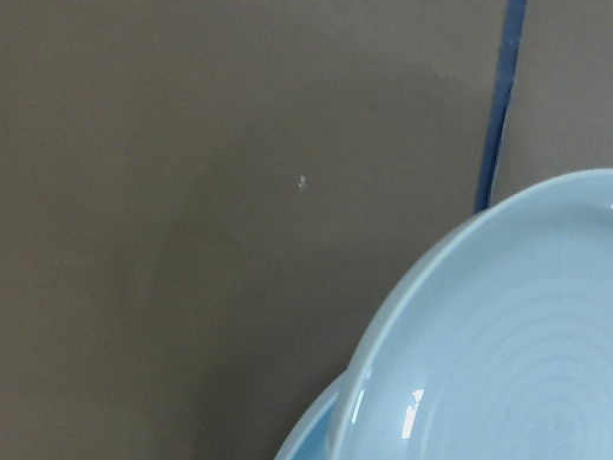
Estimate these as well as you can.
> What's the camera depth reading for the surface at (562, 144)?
24.7 cm.
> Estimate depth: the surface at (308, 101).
19.5 cm.
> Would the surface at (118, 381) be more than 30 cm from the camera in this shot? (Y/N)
N.
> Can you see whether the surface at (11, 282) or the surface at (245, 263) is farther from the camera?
The surface at (245, 263).
